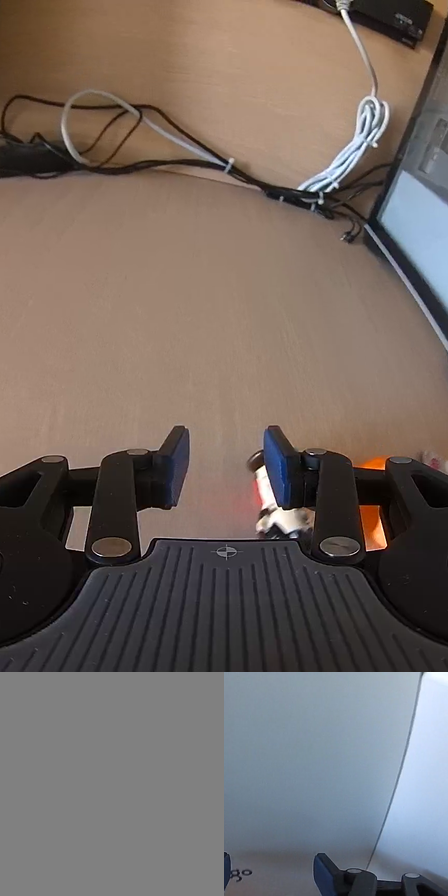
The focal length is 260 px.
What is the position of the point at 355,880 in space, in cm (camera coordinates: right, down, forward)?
(0.8, 3.4, 9.2)

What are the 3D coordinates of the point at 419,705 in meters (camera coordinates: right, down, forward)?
(0.048, -0.043, 0.142)

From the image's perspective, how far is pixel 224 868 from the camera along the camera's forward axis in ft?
0.35

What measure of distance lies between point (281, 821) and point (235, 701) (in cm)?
7.6

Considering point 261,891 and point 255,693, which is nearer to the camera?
point 255,693

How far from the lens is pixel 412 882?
0.294 feet

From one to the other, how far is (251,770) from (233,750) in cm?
1.4

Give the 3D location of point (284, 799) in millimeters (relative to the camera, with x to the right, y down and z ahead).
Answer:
(-29, 9, 149)

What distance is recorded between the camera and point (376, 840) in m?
0.19

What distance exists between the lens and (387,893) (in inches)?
3.61

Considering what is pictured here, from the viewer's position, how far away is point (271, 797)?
147 mm

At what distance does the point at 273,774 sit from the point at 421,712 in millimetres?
88

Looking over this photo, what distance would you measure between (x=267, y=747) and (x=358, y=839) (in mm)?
92

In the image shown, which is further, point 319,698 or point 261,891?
point 261,891

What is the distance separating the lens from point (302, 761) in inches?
5.49

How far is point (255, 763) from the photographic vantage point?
0.13m

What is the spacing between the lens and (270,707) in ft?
0.40

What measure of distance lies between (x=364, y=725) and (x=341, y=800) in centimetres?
4.7

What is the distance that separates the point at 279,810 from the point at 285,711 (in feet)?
0.19

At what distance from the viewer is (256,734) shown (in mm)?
125

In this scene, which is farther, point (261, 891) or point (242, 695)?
point (261, 891)
